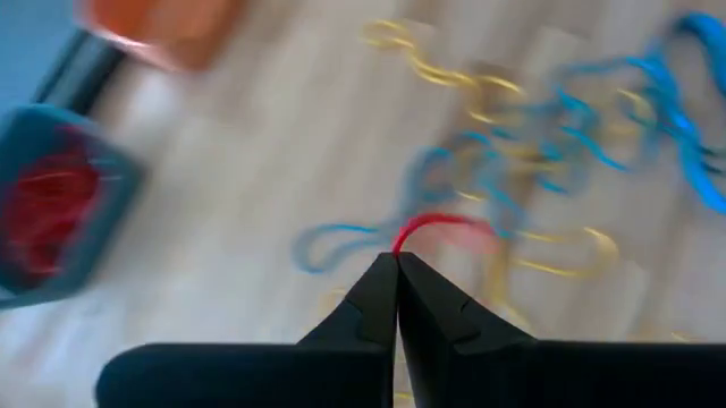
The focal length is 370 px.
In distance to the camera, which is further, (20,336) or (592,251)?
(20,336)

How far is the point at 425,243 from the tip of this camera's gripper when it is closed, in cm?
17.6

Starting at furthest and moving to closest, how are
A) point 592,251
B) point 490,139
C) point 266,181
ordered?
point 266,181, point 490,139, point 592,251

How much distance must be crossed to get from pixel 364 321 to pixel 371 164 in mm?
245

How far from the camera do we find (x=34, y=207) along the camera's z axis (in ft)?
0.989

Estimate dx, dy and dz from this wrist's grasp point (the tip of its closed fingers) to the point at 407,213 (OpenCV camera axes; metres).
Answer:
(0.023, -0.014, 0.180)

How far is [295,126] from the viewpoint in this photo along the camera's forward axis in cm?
32.2

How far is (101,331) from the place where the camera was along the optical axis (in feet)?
0.996

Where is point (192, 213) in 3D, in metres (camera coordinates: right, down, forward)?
(-0.150, 0.006, 0.317)

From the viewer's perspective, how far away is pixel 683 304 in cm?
24.6

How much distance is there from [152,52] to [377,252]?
0.250 meters

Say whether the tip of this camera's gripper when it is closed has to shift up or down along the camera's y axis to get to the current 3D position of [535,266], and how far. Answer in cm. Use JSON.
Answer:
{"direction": "down", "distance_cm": 2.4}

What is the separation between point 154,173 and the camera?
1.089ft

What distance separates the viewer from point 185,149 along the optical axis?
334 mm

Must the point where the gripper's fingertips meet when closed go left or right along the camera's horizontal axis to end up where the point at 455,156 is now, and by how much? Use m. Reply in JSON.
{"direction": "right", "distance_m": 0.062}

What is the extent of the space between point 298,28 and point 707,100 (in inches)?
13.40

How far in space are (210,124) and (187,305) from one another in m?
0.161

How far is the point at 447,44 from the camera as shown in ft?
1.047

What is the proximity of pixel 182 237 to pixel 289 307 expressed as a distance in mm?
114

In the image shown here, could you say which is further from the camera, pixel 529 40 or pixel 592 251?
pixel 529 40

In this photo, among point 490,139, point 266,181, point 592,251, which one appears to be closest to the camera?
point 592,251

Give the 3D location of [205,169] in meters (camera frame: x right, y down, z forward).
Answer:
(-0.142, -0.033, 0.325)

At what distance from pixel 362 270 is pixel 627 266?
7.46 inches

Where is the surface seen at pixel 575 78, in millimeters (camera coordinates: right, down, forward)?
(170, -104, 295)

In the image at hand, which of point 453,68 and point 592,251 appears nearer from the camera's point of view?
point 592,251

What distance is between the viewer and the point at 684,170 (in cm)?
26.5

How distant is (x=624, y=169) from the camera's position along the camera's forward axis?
0.892 feet
